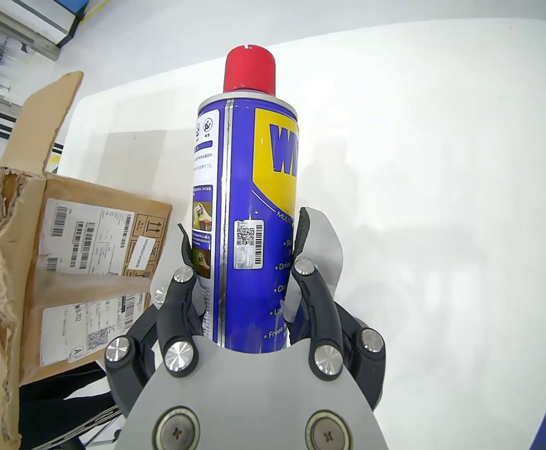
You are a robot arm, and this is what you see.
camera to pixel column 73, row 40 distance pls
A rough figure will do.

278 cm or so.

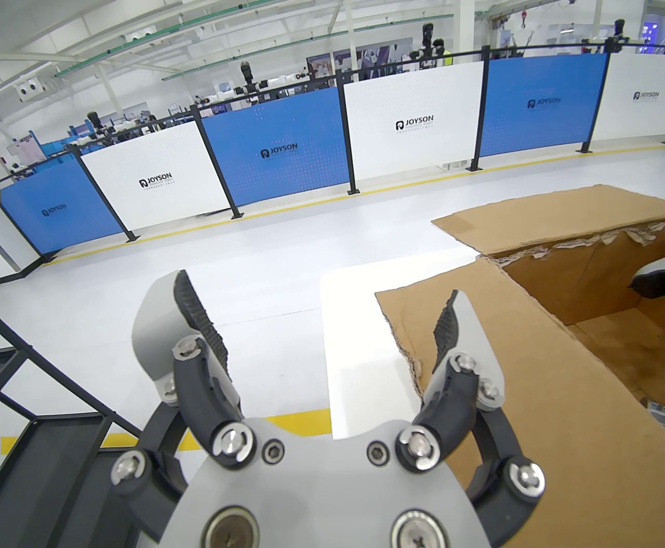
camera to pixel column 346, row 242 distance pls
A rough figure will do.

201 cm or so.

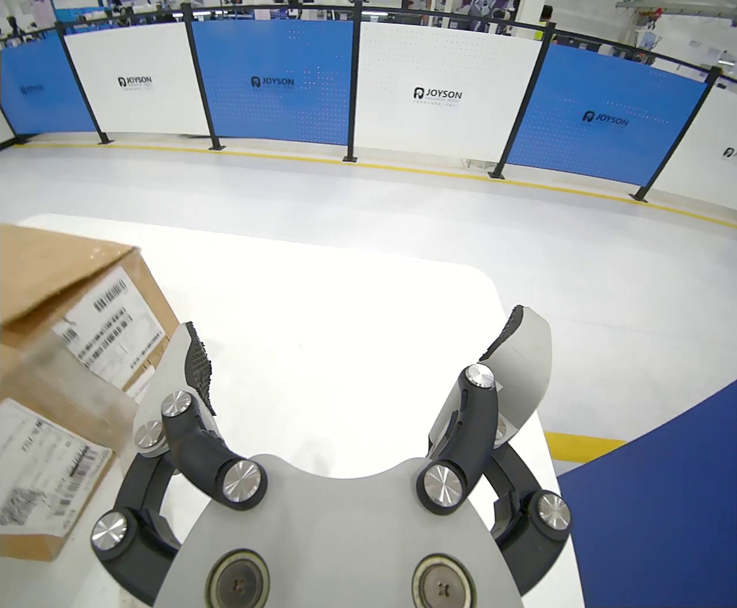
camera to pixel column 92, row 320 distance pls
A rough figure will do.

24 cm or so.

